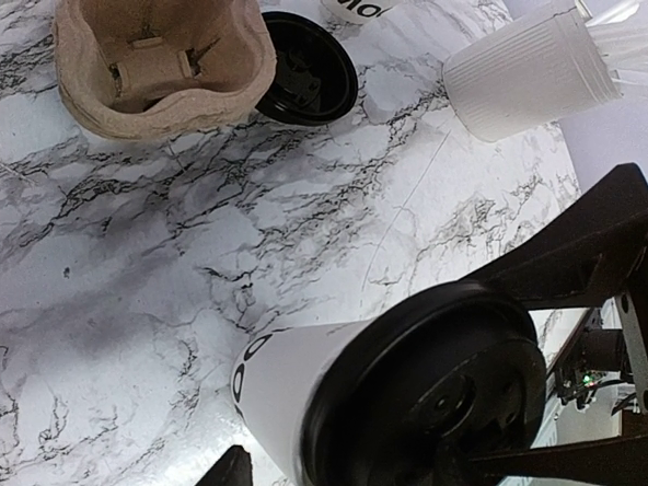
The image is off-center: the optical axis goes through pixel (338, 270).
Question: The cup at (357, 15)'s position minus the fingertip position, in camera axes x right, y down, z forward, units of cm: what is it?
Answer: (1.5, -26.3, 16.3)

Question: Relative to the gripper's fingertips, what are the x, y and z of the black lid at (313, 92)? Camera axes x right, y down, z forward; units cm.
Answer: (-1.8, -17.5, 14.1)

